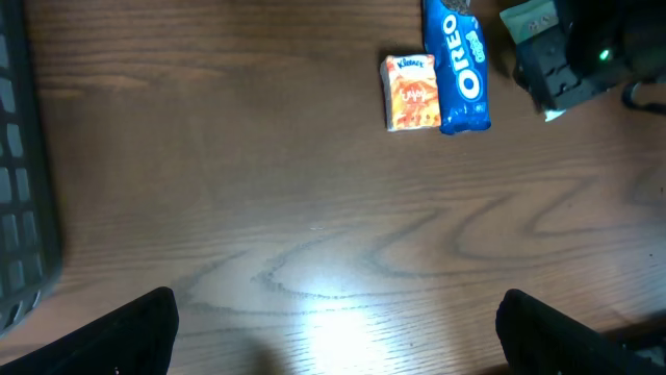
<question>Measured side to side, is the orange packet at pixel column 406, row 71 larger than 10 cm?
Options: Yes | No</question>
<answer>No</answer>
